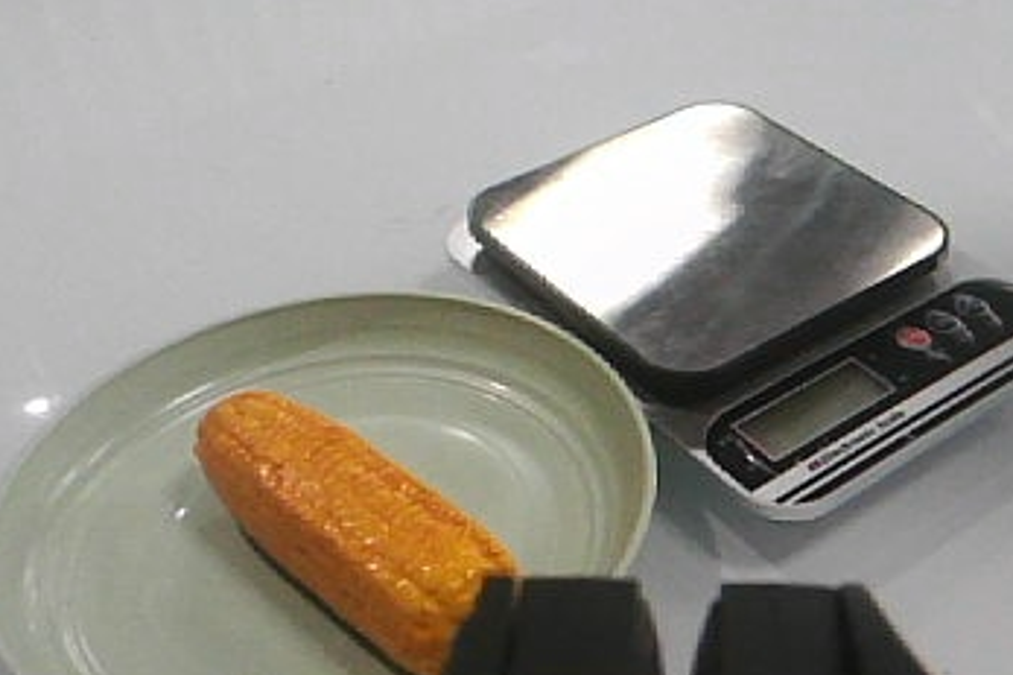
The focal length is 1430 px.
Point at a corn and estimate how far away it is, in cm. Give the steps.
Location: (398, 562)
Endpoints: (296, 579), (387, 457)
Apparent span = √((387 - 296)² + (579 - 457)²) = 152 px
True span ≈ 4.3 cm
Depth = focal length · true span / apparent span = 1430 · 4.3 / 152 = 40.5 cm
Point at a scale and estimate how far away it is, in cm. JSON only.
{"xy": [780, 319], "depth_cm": 48.0}
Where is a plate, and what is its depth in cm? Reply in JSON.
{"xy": [132, 606], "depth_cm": 42.5}
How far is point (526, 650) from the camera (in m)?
0.10
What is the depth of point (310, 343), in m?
0.51
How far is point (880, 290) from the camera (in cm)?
49.7
